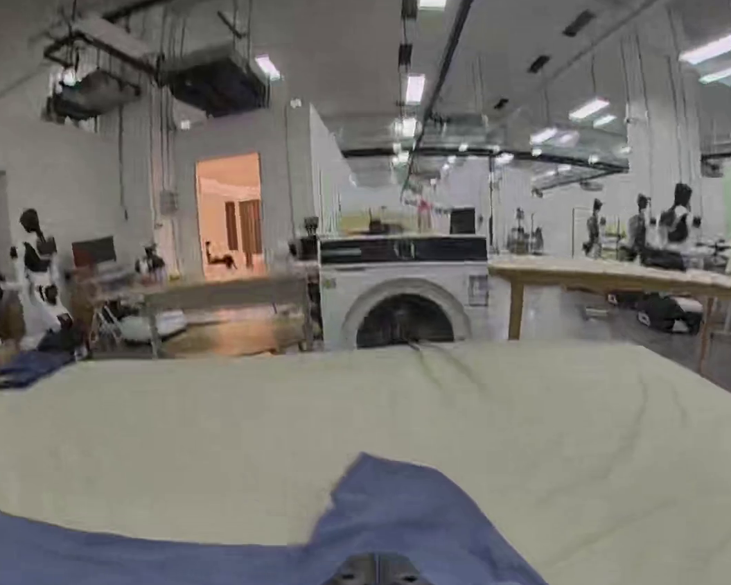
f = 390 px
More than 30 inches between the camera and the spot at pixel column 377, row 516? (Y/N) N
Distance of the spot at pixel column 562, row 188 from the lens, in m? about 7.351 metres
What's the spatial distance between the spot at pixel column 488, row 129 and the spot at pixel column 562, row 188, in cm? about 203.2 centimetres
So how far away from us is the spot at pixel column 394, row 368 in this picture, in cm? about 79.5 centimetres
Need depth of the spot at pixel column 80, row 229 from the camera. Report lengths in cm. about 473.2 centimetres
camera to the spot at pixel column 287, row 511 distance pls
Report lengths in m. about 0.355 metres
